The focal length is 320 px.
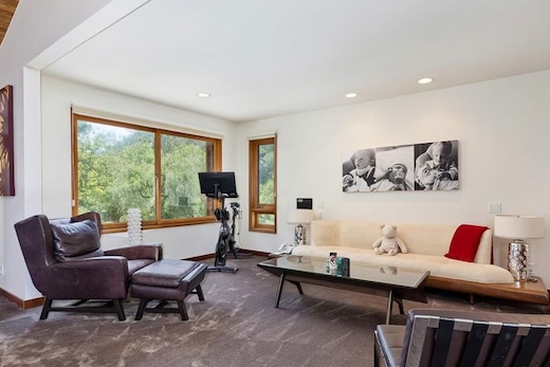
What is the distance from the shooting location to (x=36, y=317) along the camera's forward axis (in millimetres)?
2969

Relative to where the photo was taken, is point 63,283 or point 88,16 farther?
point 63,283

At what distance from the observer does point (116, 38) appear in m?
2.89

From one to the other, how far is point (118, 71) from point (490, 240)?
4641mm

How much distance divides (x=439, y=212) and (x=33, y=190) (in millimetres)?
4741

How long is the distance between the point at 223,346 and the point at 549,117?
164 inches

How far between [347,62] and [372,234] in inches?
92.7

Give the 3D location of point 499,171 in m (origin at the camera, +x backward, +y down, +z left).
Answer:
(-3.79, -0.14, -2.74)

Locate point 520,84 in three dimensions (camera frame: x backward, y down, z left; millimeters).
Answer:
(-3680, -1155, -2874)

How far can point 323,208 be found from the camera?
17.0ft

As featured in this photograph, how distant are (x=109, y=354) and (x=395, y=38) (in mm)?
3426

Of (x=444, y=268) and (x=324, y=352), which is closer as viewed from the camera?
(x=324, y=352)

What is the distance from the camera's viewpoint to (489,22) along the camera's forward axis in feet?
8.33

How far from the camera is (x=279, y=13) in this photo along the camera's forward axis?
246cm

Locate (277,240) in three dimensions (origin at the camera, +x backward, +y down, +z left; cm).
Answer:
(-567, 104, -5)

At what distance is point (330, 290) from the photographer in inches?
150

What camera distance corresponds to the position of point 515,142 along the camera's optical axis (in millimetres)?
3704

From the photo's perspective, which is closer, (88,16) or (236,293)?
(88,16)

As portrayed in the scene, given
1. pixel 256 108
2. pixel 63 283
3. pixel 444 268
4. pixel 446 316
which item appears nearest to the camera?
pixel 446 316

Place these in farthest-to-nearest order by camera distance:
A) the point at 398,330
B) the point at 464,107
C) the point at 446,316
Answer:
1. the point at 464,107
2. the point at 398,330
3. the point at 446,316

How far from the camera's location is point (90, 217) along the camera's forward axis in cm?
361

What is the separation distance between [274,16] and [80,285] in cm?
285

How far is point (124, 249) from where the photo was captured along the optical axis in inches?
143
